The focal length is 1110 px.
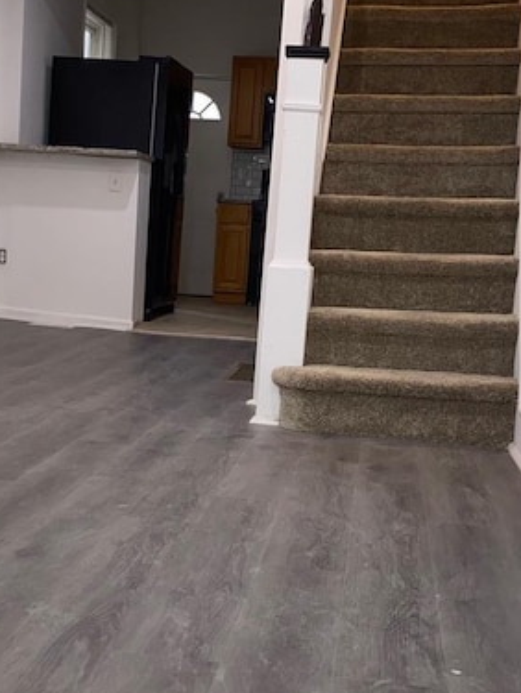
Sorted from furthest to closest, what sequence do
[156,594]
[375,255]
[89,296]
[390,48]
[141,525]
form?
[89,296]
[390,48]
[375,255]
[141,525]
[156,594]

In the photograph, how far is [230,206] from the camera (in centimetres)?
999

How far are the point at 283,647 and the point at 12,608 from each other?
0.50 m

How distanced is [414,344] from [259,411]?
611 mm

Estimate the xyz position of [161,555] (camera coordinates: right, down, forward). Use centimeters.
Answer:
(-21, 45, 238)

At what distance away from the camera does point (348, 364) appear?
408 centimetres

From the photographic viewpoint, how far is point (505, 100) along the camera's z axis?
4697 millimetres

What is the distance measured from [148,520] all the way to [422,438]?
1456 millimetres

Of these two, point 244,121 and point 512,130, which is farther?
point 244,121

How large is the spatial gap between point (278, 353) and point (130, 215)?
3077 millimetres

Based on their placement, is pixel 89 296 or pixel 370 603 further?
pixel 89 296

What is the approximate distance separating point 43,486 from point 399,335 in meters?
1.64

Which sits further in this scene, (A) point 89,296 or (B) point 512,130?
(A) point 89,296

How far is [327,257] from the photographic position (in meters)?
4.22

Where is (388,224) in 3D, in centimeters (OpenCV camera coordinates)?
(50, -47, 443)

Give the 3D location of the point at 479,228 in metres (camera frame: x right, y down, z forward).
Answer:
(0.83, -0.45, 4.36)

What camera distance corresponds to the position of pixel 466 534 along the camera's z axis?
107 inches

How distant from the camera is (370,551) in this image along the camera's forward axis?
8.25ft

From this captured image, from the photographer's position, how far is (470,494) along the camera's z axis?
3.13m

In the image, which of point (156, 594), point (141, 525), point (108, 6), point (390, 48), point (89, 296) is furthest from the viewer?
point (108, 6)

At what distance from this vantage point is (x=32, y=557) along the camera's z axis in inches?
90.4

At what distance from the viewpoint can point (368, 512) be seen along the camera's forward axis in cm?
285

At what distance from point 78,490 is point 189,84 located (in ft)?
19.7
